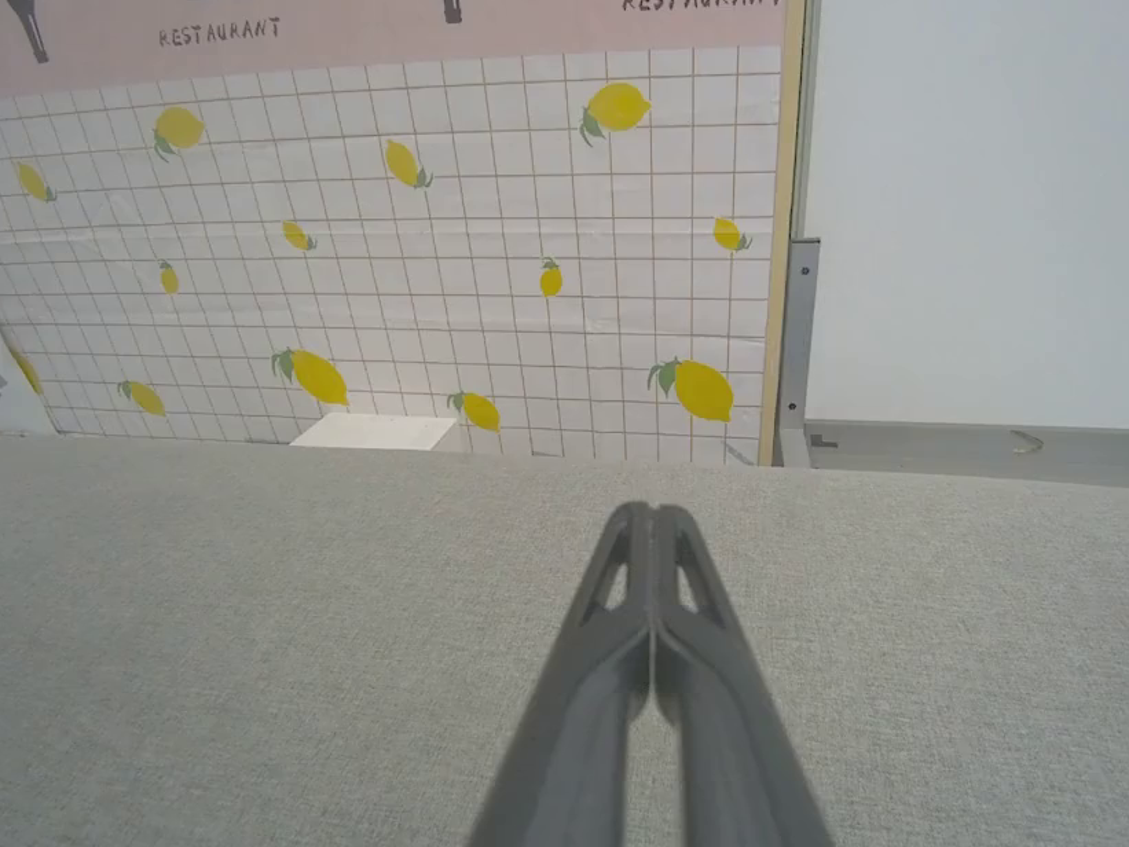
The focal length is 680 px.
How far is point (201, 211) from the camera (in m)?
0.942
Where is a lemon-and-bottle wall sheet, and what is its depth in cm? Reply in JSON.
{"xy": [398, 195], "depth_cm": 88.8}
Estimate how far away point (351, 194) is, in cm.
89.6
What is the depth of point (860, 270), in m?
1.001
